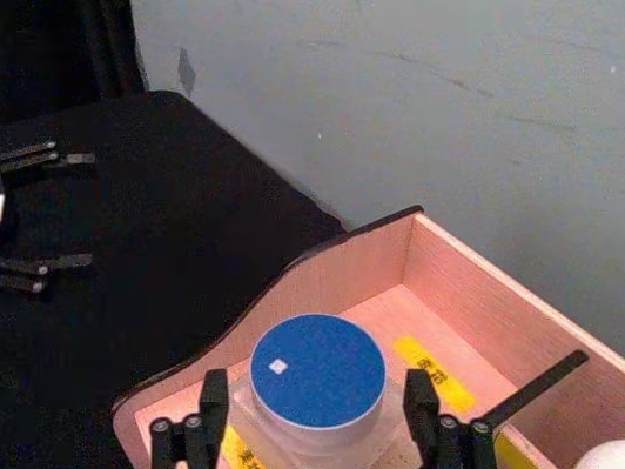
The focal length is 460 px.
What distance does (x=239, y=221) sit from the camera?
1.581 ft

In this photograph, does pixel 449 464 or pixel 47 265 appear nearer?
pixel 449 464

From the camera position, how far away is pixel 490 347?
24.4cm

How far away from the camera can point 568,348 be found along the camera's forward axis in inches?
7.95

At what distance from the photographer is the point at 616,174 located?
0.813ft

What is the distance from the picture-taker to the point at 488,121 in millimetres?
299

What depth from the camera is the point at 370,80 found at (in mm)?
373

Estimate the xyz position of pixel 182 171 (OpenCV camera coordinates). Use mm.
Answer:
(-159, -77, 560)

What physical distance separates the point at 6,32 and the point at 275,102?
0.512 m

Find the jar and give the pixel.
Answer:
(316,372)

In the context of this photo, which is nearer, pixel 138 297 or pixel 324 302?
pixel 324 302

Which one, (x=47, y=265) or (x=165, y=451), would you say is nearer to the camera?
(x=165, y=451)

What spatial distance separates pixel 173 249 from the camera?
0.447 m

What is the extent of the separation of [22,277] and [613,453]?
0.277 meters

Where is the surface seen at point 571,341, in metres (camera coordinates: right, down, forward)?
(0.110, 0.046, 0.199)

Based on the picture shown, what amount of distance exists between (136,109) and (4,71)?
0.243 m

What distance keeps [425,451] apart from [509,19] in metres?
0.236

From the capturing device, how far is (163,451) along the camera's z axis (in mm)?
126
